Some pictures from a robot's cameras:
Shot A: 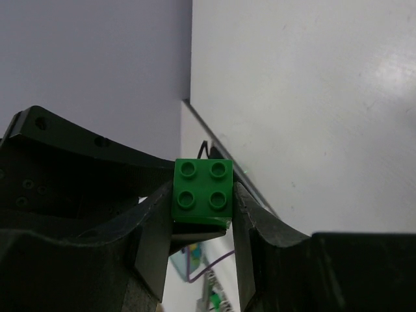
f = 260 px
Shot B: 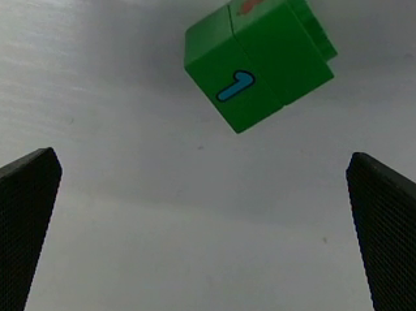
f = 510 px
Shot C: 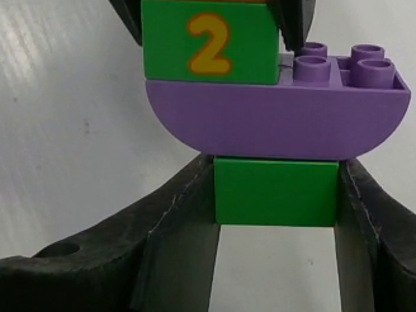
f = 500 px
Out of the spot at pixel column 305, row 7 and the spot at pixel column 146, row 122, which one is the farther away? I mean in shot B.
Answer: The spot at pixel column 146, row 122
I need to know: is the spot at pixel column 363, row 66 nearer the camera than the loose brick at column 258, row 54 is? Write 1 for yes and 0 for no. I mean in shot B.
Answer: 0
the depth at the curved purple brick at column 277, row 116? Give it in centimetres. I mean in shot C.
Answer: 11.4 centimetres
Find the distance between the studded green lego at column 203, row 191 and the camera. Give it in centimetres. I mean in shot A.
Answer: 13.4 centimetres
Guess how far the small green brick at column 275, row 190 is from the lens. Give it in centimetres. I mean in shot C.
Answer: 12.7 centimetres
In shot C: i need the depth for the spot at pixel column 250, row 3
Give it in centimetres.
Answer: 10.1 centimetres
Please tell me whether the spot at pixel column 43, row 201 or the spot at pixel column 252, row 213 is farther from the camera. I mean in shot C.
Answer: The spot at pixel column 43, row 201
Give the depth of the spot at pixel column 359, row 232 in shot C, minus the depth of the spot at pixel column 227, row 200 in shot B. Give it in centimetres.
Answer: -14.6 centimetres
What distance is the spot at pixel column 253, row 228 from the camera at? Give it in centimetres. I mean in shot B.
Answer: 24.1 centimetres
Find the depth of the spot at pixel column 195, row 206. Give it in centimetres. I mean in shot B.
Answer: 23.2 centimetres
